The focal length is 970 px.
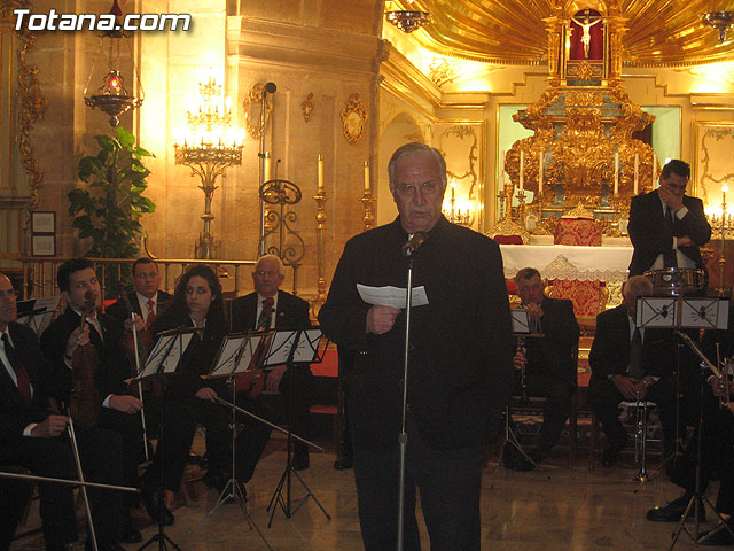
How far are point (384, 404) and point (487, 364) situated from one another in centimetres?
35

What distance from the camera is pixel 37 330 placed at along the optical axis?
596 centimetres

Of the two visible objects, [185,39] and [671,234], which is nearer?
[671,234]

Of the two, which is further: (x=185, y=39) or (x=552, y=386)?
(x=185, y=39)

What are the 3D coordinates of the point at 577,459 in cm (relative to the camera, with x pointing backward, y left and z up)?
(-719, -156, -136)

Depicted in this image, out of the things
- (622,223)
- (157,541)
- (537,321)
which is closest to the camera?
(157,541)

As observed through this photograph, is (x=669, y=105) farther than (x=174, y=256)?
Yes

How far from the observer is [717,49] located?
54.9 feet

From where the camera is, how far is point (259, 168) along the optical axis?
1149 cm

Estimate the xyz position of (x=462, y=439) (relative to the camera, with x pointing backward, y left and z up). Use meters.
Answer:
(-2.99, -0.29, -0.50)

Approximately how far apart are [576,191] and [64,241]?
780cm

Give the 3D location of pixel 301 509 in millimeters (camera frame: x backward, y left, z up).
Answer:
(-5617, 382, -1350)

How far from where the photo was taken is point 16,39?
9828 millimetres

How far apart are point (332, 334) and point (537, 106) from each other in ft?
39.2

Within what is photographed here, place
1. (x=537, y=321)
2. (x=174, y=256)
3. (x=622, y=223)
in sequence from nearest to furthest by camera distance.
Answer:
(x=537, y=321) → (x=174, y=256) → (x=622, y=223)

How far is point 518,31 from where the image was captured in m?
17.0

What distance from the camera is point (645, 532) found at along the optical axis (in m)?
5.29

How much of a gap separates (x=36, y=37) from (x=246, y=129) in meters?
2.62

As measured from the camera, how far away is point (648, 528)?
5359mm

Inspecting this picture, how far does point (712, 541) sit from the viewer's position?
16.4 feet

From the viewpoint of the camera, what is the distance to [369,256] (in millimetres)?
3186

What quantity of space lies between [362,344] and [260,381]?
131 inches

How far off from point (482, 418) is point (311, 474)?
12.1 ft
